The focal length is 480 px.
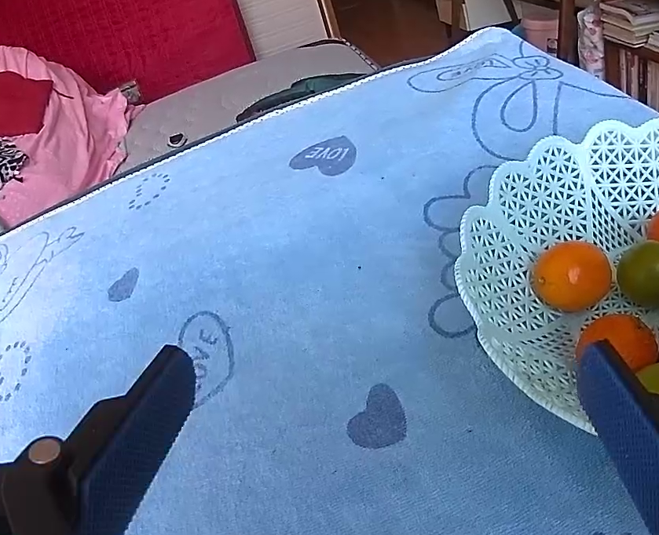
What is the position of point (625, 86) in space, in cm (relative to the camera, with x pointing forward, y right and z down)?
(161.8, 121.3, -72.7)

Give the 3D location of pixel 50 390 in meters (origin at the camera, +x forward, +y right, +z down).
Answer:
(0.317, -0.213, 0.098)

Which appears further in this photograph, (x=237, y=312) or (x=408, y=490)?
(x=237, y=312)

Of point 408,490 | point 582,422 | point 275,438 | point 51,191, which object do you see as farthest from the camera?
point 51,191

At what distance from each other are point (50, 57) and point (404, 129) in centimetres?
324.7

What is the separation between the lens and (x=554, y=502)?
0.587 ft

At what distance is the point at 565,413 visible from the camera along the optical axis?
0.15 m

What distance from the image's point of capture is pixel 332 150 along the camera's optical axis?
455 mm

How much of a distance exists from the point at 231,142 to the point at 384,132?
0.657ft

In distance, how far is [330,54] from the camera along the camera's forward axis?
1.99 m

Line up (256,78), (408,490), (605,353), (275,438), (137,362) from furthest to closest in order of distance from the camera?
(256,78), (137,362), (275,438), (408,490), (605,353)

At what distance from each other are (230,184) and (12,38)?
332.6 cm

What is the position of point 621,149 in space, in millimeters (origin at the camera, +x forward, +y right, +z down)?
(259, 184, -72)

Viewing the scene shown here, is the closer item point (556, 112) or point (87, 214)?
point (556, 112)

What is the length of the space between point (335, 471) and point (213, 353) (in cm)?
12.2

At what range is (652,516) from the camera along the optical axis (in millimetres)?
62

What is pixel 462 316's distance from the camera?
270 mm

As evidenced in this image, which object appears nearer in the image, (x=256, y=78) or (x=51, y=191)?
(x=51, y=191)

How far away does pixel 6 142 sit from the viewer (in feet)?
4.26

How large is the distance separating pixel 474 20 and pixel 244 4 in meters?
1.58

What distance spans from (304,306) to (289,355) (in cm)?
4.0

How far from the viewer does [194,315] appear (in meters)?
0.34

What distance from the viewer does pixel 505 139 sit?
1.248 feet
